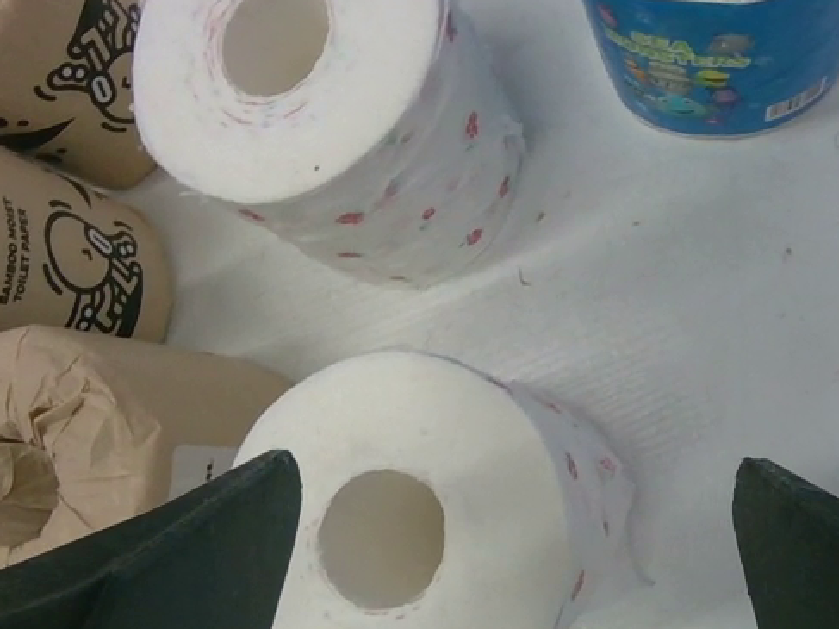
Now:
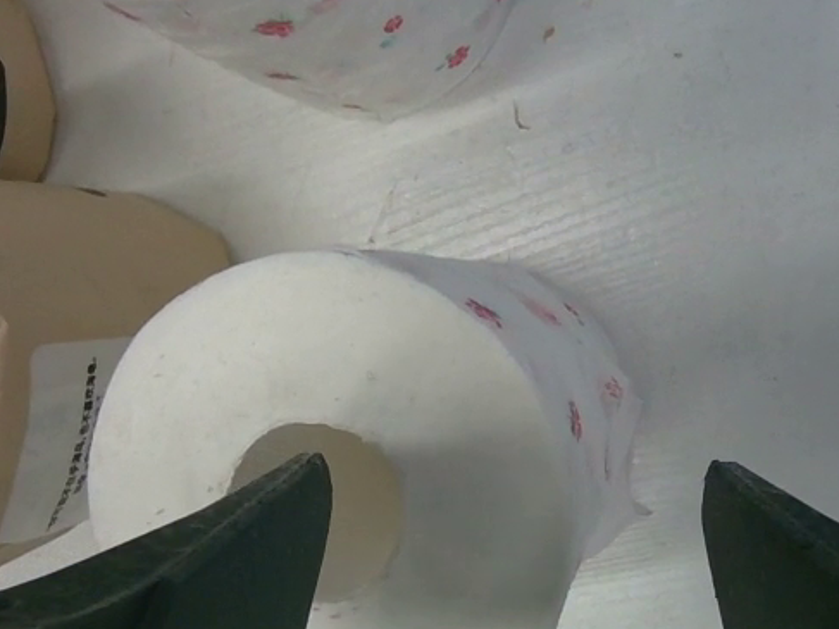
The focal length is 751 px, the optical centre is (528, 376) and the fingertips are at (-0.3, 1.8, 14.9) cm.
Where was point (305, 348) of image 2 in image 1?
[377, 417]
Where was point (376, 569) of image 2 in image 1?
[429, 576]
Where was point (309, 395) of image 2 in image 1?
[379, 449]
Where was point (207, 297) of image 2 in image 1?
[307, 387]
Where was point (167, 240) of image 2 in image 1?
[259, 384]
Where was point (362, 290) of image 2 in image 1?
[418, 372]
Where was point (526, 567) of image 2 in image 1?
[538, 566]
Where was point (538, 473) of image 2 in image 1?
[543, 492]
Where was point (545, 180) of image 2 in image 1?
[545, 321]
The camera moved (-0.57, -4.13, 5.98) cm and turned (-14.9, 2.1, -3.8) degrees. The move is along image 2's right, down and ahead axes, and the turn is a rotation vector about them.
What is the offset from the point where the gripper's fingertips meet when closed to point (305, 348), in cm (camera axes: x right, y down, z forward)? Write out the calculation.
Same point in image 1: (377, 417)
Lens distortion: small
Corrected for the turn = (377, 417) rotated by (14.9, -2.1, 3.8) degrees = (349, 208)
Parallax in y = 208 - 348 = -140 px
Pixels from centre = 208 - 376 = -168 px
Depth = (focal length * move down - pixels from centre * move ahead) / parallax = (751 * (-4.13) - (-168) * 5.98) / (-140) = (-3101.63 - (-1004.64)) / (-140) = -2096.99 / (-140) = 15.0 cm
Right of the camera = (x - centre x) * depth / focal length = (305 - 528) * 15.0 / 751 = -4.5 cm
Down from the camera = (y - centre y) * depth / focal length = (348 - 376) * 15.0 / 751 = -0.6 cm
Offset = (right, down, depth) - fingertips = (-4.5, -0.6, 15.0) - (-0.3, 1.8, 14.9) = (-4.2, -2.4, 0.1) cm
Between the fingers? no
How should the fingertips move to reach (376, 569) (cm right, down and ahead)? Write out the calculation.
Same point in image 1: (429, 576)
Lens distortion: small
Corrected for the turn = (429, 576) rotated by (14.9, -2.1, 3.8) degrees = (398, 369)
Parallax in y = 369 - 569 = -200 px
Pixels from centre = 369 - 376 = -7 px
Depth = (focal length * move down - pixels from centre * move ahead) / parallax = (751 * (-4.13) - (-7) * 5.98) / (-200) = (-3101.63 - (-41.86)) / (-200) = -3059.77 / (-200) = 15.3 cm
Right of the camera = (x - centre x) * depth / focal length = (376 - 528) * 15.3 / 751 = -3.1 cm
Down from the camera = (y - centre y) * depth / focal length = (569 - 376) * 15.3 / 751 = 3.9 cm
Offset = (right, down, depth) - fingertips = (-3.1, 3.9, 15.3) - (-0.3, 1.8, 14.9) = (-2.8, 2.1, 0.4) cm
Between the fingers? maybe
